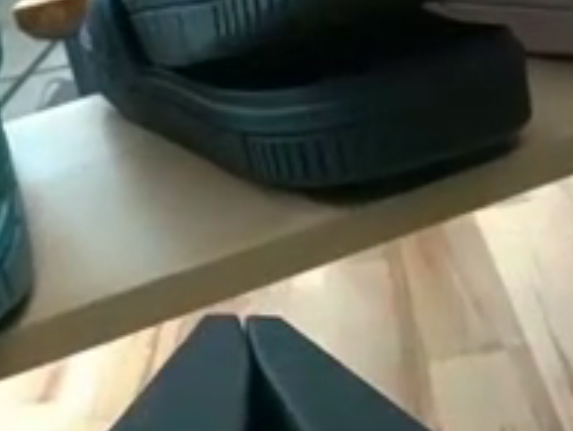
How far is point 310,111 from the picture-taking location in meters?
0.237

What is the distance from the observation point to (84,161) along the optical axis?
32.8cm

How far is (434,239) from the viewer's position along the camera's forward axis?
21.94 inches

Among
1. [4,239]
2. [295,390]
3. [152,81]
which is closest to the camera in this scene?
[295,390]

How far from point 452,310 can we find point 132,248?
26.3 centimetres

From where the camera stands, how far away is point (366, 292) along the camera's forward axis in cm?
51.5

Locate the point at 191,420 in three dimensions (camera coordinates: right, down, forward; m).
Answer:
(-0.008, 0.016, 0.076)

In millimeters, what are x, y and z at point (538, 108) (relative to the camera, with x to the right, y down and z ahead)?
(69, -30, 280)

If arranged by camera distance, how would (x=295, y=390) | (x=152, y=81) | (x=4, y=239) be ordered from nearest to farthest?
1. (x=295, y=390)
2. (x=4, y=239)
3. (x=152, y=81)

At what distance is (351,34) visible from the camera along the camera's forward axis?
0.239m

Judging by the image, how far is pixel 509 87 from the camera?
9.60 inches

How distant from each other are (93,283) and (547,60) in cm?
16.0

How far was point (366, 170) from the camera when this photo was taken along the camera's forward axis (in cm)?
24.0

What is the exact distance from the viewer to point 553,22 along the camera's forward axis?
295mm

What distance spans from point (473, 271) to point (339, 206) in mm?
278

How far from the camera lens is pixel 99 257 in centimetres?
25.3

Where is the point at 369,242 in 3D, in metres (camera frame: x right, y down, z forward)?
(0.020, 0.007, 0.251)

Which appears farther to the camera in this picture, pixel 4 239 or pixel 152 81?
pixel 152 81

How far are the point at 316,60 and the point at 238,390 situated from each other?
16.9cm

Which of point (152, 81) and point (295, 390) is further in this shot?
point (152, 81)

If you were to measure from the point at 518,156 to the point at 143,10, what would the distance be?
4.29 inches

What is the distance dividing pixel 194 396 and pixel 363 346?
1.296 feet
